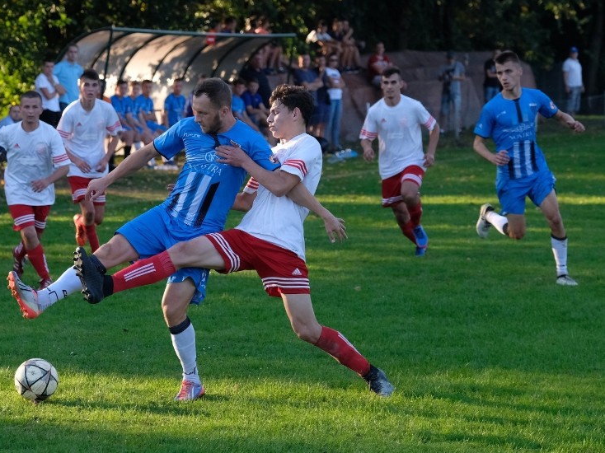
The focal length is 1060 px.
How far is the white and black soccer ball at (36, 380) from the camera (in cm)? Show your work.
Opposite edges: (13, 380), (59, 380)
Physical size: about 27.0 cm
Size in pixels = 59 - 13 = 46 px
Distance from the camera = focal length * physical size / size in pixels = 1060 * 27.0 / 46 = 622.2 cm
